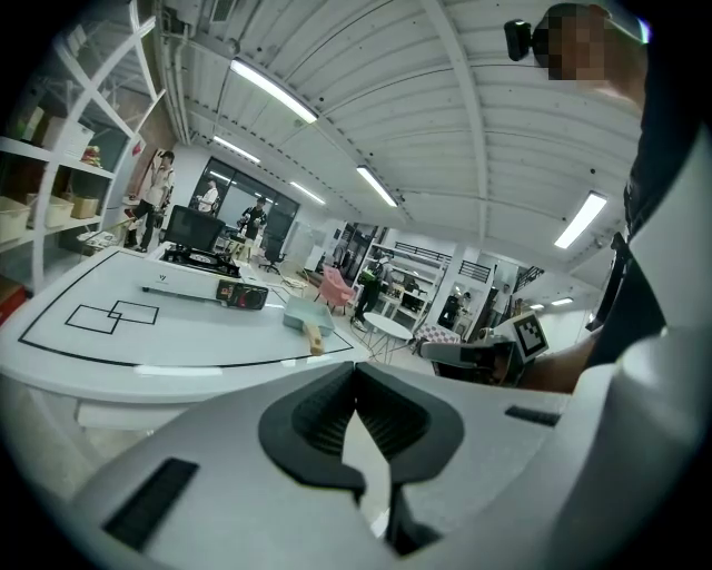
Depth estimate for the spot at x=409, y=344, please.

3.206 m

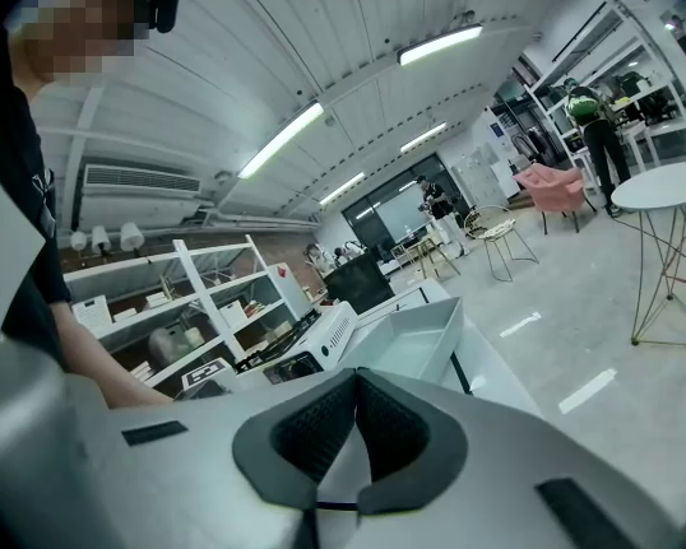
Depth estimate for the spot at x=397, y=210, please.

4.616 m

